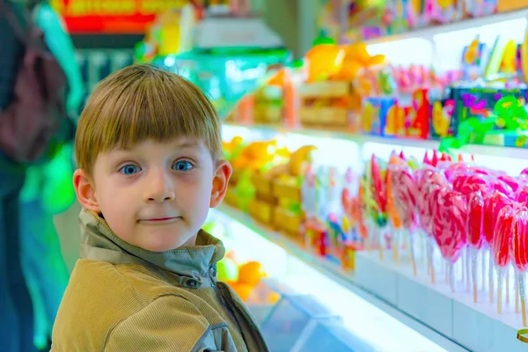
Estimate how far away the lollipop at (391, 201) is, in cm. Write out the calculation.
Endpoints: (394, 150), (393, 259)
Actual span ≈ 32.9 cm
Span in pixels = sqrt((394 - 393)^2 + (259 - 150)^2) = 109 px
Focal length ≈ 790 px
Depth = focal length * actual span / span in pixels = 790 * 32.9 / 109 = 238.4 cm
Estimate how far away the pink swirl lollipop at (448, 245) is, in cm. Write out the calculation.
Endpoints: (454, 190), (452, 291)
Actual span ≈ 24.9 cm
Span in pixels = sqrt((454 - 452)^2 + (291 - 190)^2) = 101 px
Depth = focal length * actual span / span in pixels = 790 * 24.9 / 101 = 194.8 cm
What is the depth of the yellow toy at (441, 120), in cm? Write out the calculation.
Endpoints: (445, 100), (442, 137)
Actual span ≈ 10.9 cm
Span in pixels = sqrt((445 - 442)^2 + (137 - 100)^2) = 37 px
Depth = focal length * actual span / span in pixels = 790 * 10.9 / 37 = 232.7 cm
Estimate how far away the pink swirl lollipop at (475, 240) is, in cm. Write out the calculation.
Endpoints: (477, 191), (473, 301)
Actual span ≈ 26.0 cm
Span in pixels = sqrt((477 - 473)^2 + (301 - 191)^2) = 110 px
Depth = focal length * actual span / span in pixels = 790 * 26.0 / 110 = 186.7 cm
